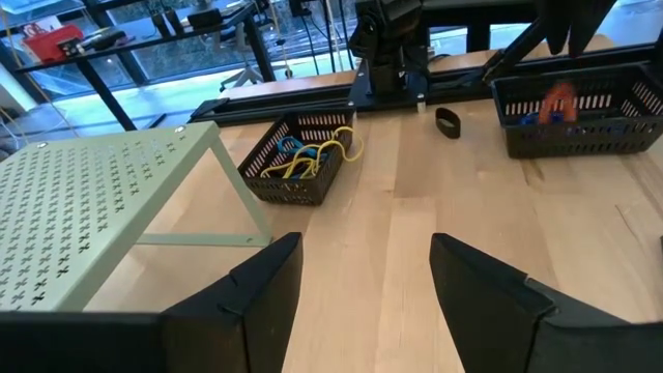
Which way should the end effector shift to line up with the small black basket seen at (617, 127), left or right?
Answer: right
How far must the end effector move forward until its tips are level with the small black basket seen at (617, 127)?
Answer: approximately 23.6 cm
